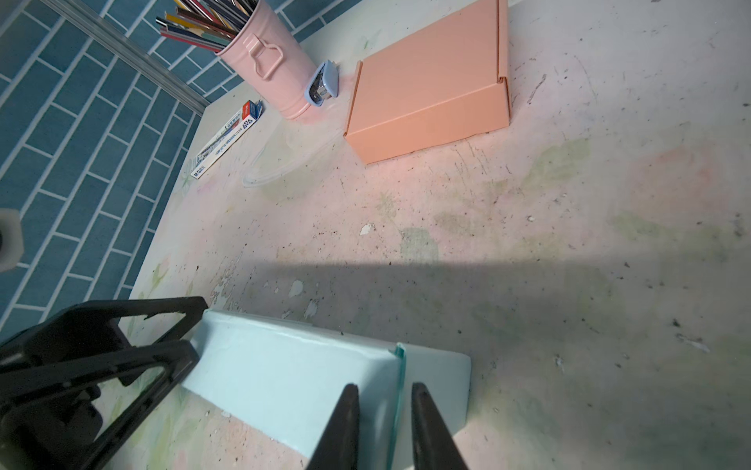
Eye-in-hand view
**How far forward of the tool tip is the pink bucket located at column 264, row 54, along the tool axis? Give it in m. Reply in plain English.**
Along where the gripper points, the separation between its tips and the pink bucket located at column 264, row 54 is 0.356 m.

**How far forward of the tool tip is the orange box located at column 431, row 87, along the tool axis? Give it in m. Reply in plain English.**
Along where the gripper points, the separation between its tips and the orange box located at column 431, row 87 is 0.198 m.

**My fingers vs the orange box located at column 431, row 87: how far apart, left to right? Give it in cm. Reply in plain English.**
Relative to the jaws, the side-to-side position of the orange box located at column 431, row 87 is 4.6 cm to the right.

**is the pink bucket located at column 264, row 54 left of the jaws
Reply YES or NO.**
YES

